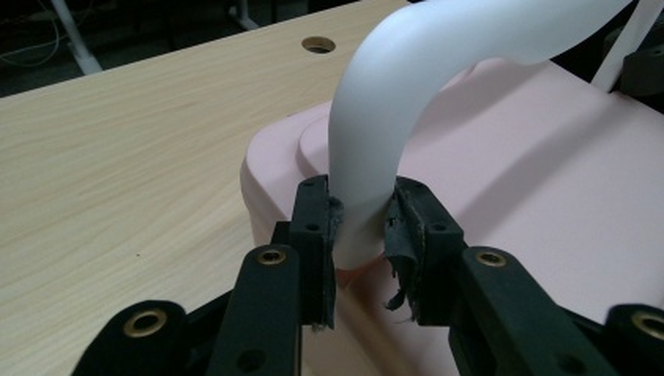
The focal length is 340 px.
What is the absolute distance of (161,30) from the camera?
1.627 metres

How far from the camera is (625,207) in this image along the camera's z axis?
15.0cm

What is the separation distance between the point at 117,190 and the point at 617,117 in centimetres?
36.9

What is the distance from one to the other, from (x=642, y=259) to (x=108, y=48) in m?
1.876

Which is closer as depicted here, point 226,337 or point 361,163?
point 226,337

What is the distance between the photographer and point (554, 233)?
0.439 ft

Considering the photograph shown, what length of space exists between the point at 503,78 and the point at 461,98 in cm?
3.6

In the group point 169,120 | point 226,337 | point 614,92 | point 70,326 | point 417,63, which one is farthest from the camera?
point 169,120

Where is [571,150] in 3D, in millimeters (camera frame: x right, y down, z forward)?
(120, -19, 171)

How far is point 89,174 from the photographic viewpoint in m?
0.310

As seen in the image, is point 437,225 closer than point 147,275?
Yes

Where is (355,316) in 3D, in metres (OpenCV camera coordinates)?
(0.007, 0.040, 0.105)

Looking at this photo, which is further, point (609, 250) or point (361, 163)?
point (609, 250)

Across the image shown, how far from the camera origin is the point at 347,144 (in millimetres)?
87

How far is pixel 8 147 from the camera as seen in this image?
320 millimetres

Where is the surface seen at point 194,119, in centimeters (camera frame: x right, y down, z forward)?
(-14.9, -7.5, 37.1)

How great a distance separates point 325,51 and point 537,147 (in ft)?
1.304

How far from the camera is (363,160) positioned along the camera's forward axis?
3.46 inches

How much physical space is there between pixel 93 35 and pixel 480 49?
196.1 centimetres

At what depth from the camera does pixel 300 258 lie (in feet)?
0.254

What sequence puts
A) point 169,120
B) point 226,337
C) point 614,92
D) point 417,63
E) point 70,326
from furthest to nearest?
1. point 169,120
2. point 70,326
3. point 614,92
4. point 417,63
5. point 226,337

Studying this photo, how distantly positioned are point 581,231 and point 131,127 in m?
0.387

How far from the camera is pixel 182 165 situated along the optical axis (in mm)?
329
